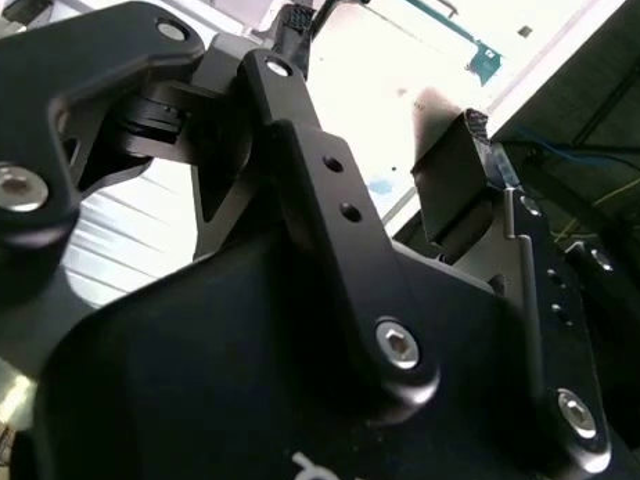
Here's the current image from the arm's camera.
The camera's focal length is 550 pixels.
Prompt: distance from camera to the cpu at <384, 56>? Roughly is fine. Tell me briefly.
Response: 14 cm from the camera.

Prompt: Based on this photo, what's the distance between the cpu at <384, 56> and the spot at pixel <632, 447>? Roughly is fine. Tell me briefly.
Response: The distance is about 10 cm.

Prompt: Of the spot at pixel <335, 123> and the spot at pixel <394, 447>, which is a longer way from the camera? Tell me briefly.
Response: The spot at pixel <335, 123>, I'd say.

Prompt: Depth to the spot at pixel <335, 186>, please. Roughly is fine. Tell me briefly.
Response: Around 9 cm.

